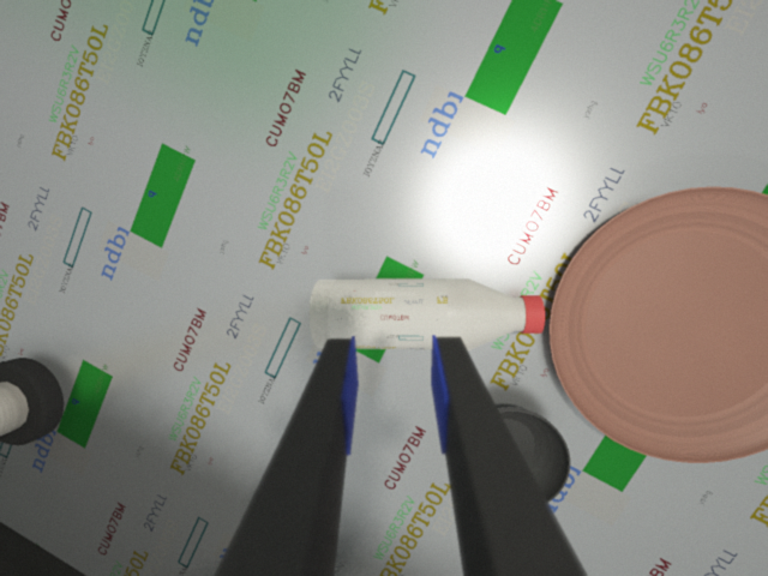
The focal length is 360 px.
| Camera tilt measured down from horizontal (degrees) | 80 |
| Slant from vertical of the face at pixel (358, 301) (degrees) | 61 |
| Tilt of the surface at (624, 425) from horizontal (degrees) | 21 |
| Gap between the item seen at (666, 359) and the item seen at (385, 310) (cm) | 1.2 |
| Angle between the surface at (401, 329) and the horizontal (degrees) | 15 |
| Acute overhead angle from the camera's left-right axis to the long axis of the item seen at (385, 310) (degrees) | 1 |
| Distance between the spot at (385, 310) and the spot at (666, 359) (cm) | 23.7 |
